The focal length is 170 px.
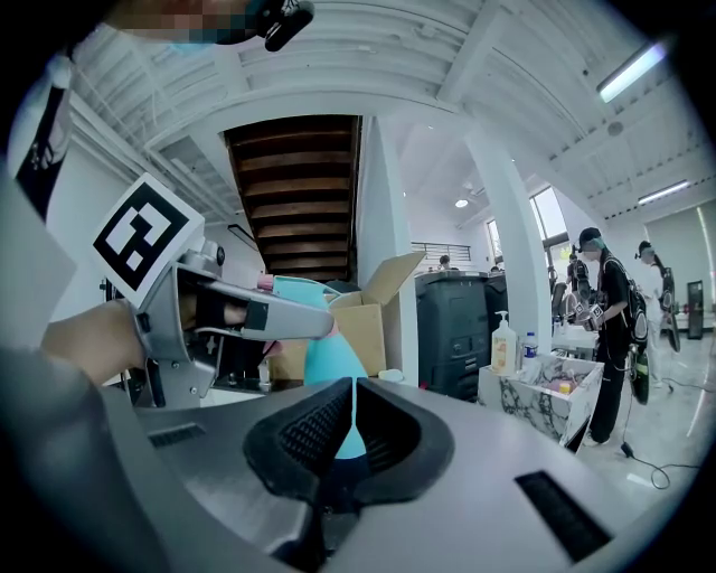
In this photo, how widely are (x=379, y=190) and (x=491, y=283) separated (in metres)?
1.115

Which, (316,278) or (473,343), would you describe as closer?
(473,343)

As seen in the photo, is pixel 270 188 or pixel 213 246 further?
pixel 270 188

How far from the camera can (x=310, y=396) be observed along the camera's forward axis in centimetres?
7.4

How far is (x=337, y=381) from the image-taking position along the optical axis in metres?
0.098

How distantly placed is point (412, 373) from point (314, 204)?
1736 millimetres

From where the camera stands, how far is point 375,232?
4.275 feet

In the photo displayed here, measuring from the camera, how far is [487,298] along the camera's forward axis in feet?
3.589

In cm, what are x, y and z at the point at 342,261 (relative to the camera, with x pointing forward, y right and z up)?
(223.3, -20.8, 35.8)

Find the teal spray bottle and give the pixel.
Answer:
(317, 359)

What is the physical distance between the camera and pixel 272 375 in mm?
563

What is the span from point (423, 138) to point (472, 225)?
3.059 metres

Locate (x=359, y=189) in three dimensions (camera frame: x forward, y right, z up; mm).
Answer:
(1755, 14, 1115)

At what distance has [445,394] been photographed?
87.9 centimetres

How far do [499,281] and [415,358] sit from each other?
97.3 centimetres

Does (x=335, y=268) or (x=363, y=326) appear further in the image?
(x=335, y=268)

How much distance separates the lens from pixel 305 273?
233.3cm

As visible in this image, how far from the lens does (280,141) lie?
3.707 ft
